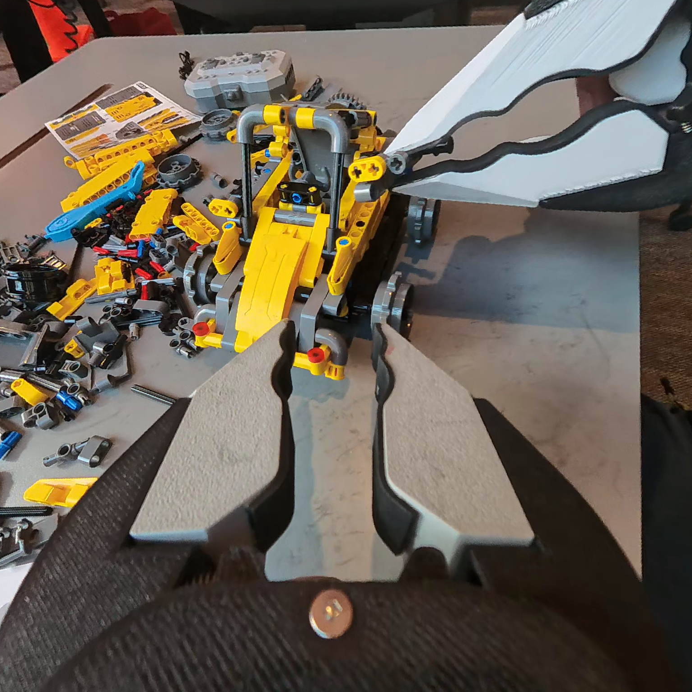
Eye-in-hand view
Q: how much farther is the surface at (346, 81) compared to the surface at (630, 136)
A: Around 0.256 m
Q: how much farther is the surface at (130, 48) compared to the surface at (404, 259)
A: Around 0.308 m
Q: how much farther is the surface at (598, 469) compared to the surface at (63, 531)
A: Around 0.095 m
